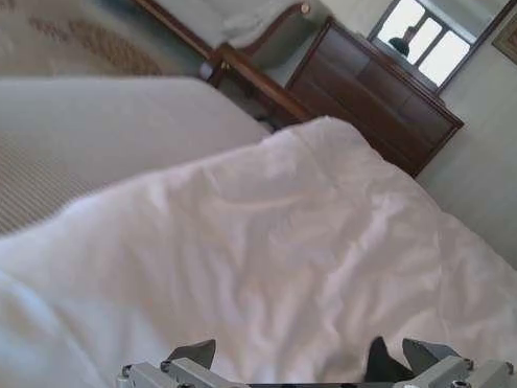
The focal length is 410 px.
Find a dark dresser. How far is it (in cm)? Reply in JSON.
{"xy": [345, 80], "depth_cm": 271.4}
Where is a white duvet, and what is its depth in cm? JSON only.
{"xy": [291, 248], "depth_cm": 58.1}
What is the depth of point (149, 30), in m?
2.98
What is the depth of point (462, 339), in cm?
69.4
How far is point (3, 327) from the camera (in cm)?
24.0
